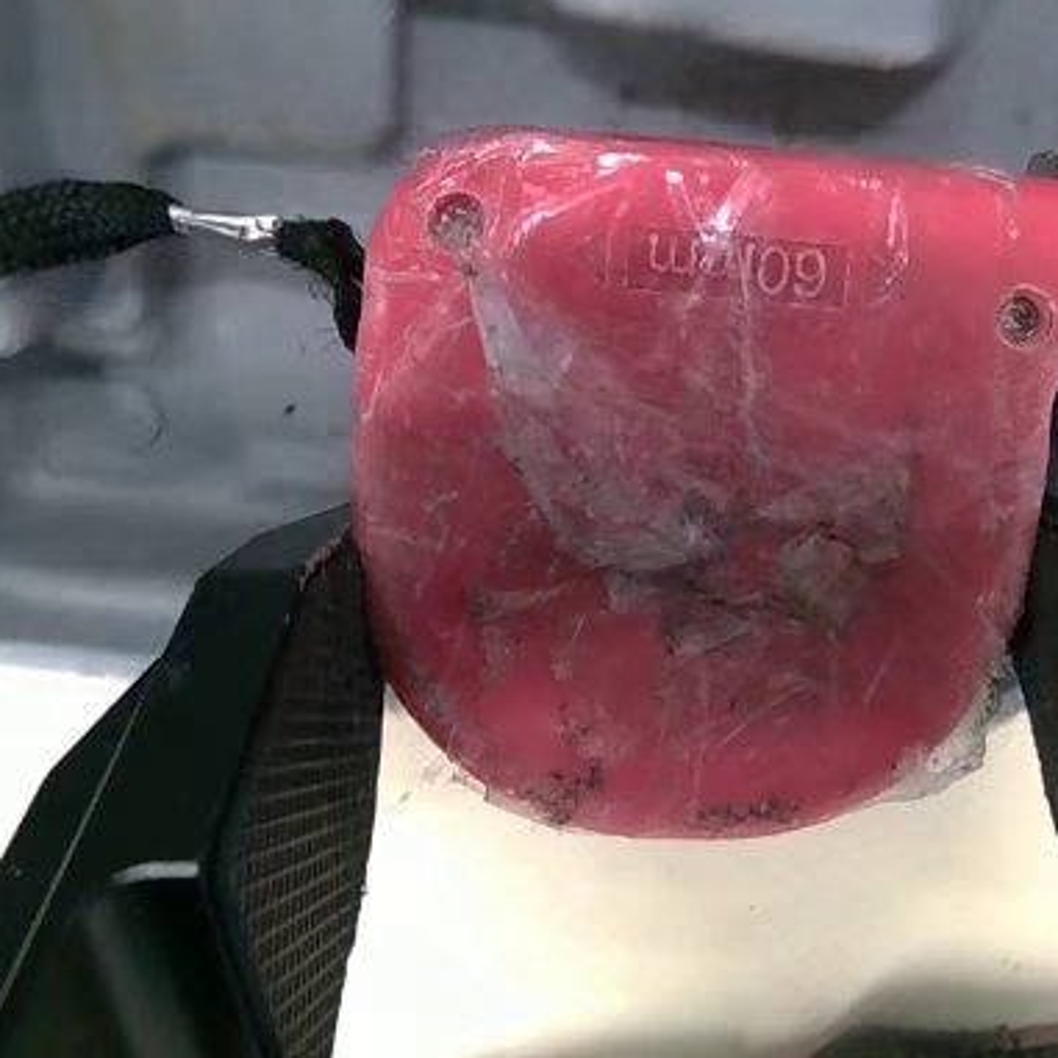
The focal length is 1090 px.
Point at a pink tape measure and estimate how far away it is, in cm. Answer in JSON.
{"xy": [723, 465], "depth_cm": 8.4}
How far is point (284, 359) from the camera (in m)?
0.104
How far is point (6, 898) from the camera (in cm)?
5.8
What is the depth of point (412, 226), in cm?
8.3
